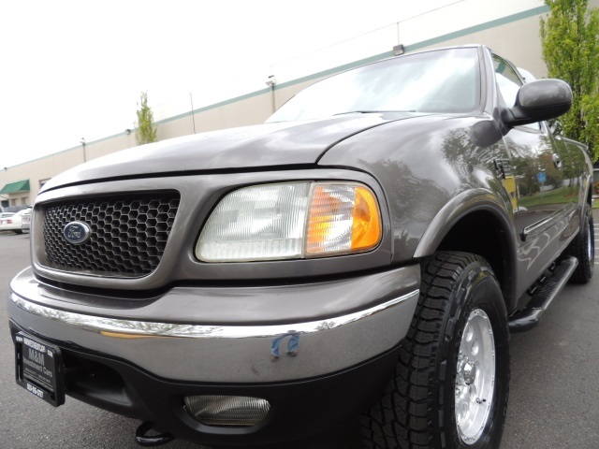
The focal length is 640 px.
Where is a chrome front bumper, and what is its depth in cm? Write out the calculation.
Location: (238, 341)
Opposite edges: (21, 327), (409, 325)
Apparent size = sqrt((409 - 21)**2 + (327 - 325)**2) = 388 px
Actual size ~ 92.8 cm
Distance = focal length * actual size / apparent size = 640 * 92.8 / 388 = 153.1 cm
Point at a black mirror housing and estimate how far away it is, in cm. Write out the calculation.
Location: (539, 102)
Opposite edges: (503, 118), (570, 89)
Apparent size = sqrt((570 - 503)**2 + (118 - 89)**2) = 73 px
Actual size ~ 26.9 cm
Distance = focal length * actual size / apparent size = 640 * 26.9 / 73 = 235.8 cm
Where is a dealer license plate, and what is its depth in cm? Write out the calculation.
Location: (39, 369)
Opposite edges: (21, 332), (58, 405)
Apparent size = sqrt((58 - 21)**2 + (405 - 332)**2) = 82 px
Actual size ~ 23.3 cm
Distance = focal length * actual size / apparent size = 640 * 23.3 / 82 = 181.9 cm
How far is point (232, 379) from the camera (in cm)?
149.8
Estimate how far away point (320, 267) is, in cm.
156.5
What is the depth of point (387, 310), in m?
1.573
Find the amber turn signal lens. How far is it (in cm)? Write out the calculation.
Location: (342, 220)
Opposite edges: (306, 242), (375, 198)
Apparent size = sqrt((375 - 306)**2 + (242 - 198)**2) = 82 px
Actual size ~ 20.8 cm
Distance = focal length * actual size / apparent size = 640 * 20.8 / 82 = 162.3 cm
